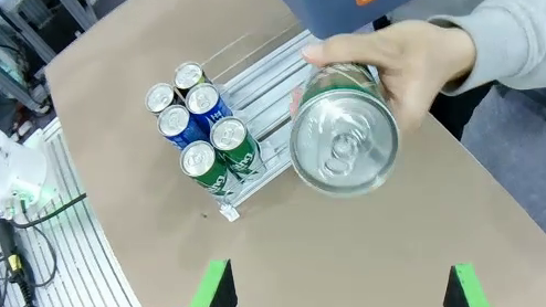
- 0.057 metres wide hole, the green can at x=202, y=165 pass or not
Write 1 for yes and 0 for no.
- 1
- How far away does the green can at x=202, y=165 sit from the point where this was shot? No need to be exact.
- It's roughly 0.52 metres from the lens.
